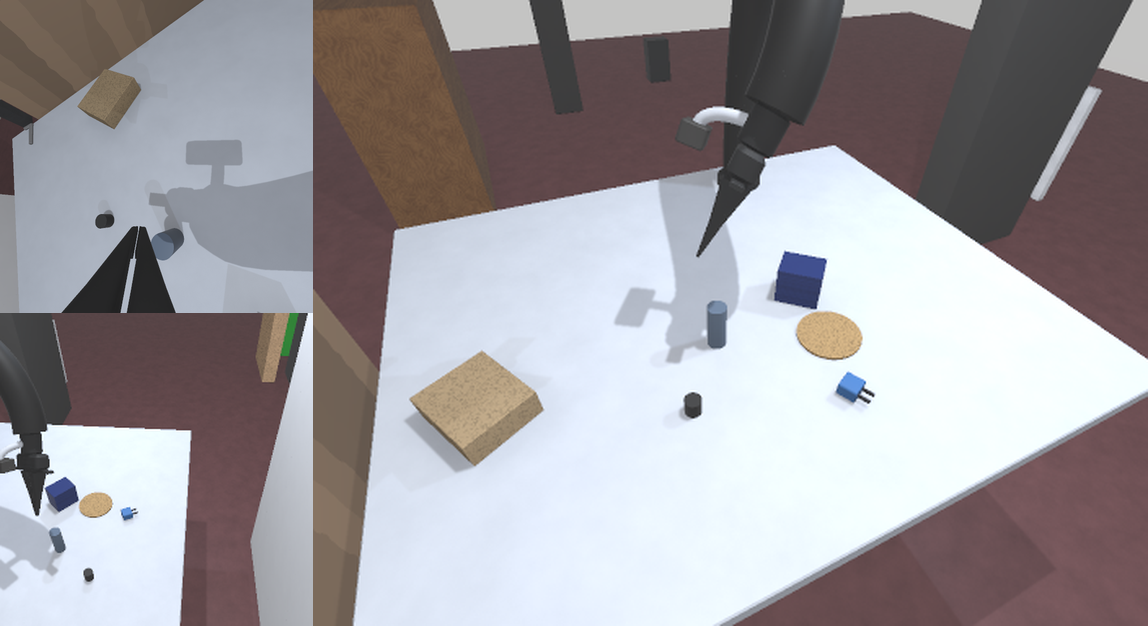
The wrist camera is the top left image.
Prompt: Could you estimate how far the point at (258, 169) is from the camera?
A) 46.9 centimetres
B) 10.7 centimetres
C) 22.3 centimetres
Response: C

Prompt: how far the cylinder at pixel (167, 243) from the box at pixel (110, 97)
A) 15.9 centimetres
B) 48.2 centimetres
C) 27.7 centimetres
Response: C

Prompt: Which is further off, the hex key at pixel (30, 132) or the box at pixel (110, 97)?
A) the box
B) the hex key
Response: B

